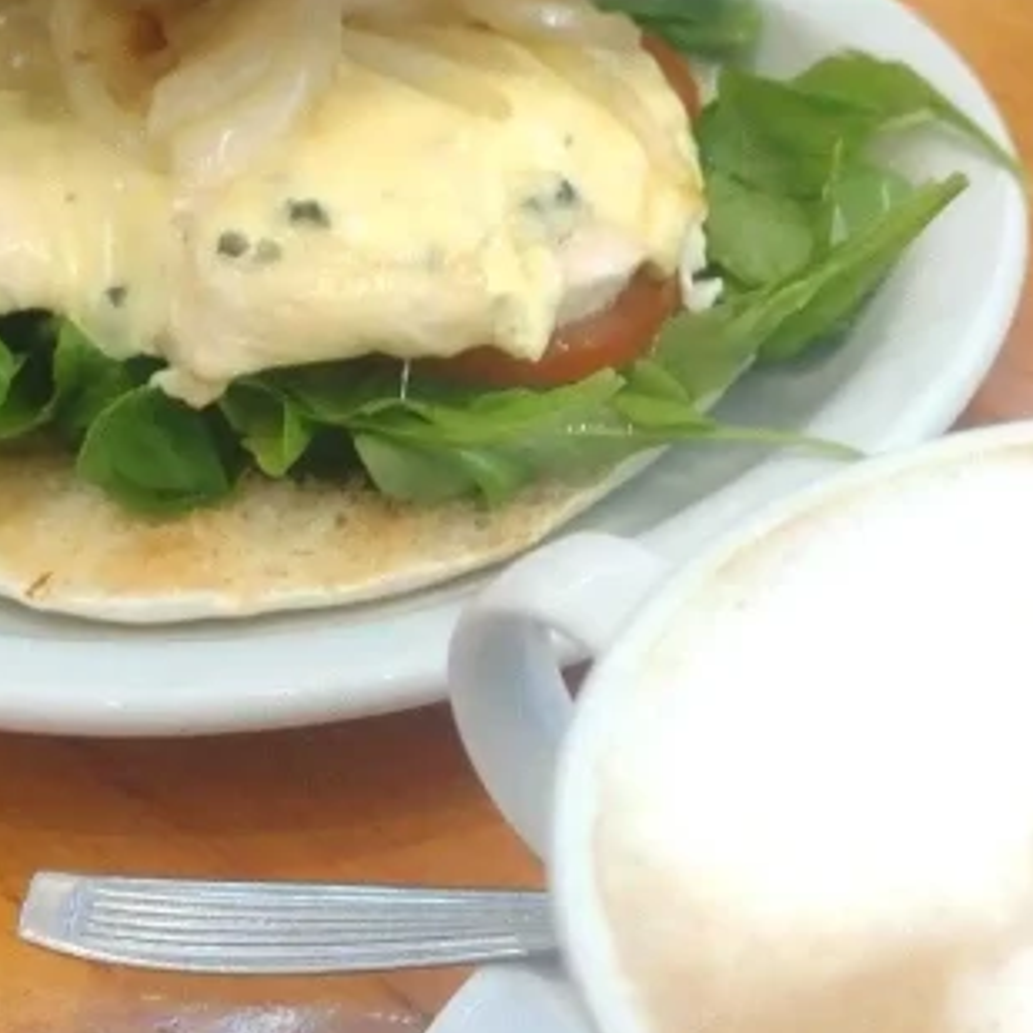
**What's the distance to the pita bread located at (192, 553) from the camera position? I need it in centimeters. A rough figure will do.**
51 cm

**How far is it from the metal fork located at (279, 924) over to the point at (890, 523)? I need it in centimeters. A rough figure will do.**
11 cm

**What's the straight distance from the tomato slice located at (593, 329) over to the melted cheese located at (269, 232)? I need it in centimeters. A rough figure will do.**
6 cm

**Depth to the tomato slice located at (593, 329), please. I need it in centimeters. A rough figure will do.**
53 cm

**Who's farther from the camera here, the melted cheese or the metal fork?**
The melted cheese

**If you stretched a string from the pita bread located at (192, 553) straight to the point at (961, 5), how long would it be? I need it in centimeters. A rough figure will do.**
24 cm

